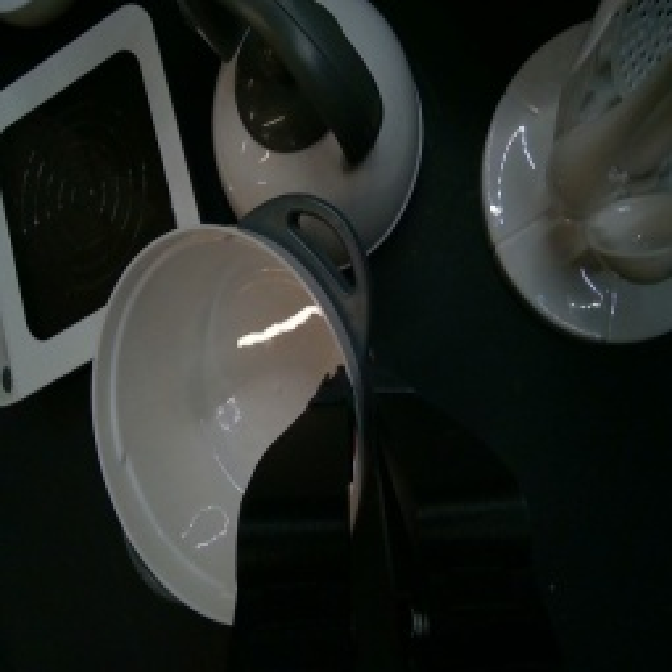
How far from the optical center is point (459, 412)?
217 millimetres

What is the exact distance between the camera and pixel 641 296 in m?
0.20

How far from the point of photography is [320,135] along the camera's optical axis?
19.3 cm

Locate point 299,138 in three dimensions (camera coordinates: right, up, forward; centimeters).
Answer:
(-1.7, 7.0, 19.5)

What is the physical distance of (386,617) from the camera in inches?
8.75

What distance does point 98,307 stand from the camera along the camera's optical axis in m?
0.25

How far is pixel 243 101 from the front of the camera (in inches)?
7.94

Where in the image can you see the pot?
(225,407)

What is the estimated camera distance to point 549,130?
0.21 meters

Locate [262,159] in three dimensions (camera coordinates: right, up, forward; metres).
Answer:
(-0.036, 0.065, 0.204)

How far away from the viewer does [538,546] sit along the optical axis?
207mm
